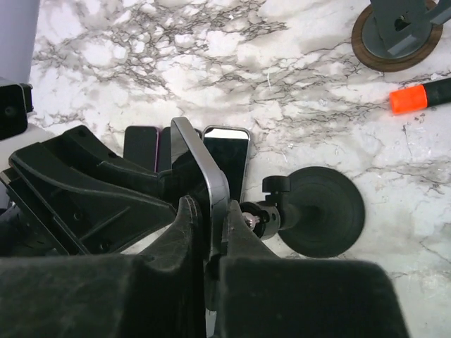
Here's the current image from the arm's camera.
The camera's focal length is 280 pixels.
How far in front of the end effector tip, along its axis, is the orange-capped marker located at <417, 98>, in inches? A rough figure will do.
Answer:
About 7 inches
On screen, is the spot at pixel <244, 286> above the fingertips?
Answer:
No
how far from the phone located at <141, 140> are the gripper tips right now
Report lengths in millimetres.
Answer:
About 337 millimetres
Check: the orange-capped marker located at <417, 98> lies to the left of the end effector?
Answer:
No
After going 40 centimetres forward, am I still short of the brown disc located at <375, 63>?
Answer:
No
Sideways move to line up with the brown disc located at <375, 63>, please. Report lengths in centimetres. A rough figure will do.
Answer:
18 centimetres right
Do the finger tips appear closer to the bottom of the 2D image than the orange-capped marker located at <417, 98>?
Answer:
Yes
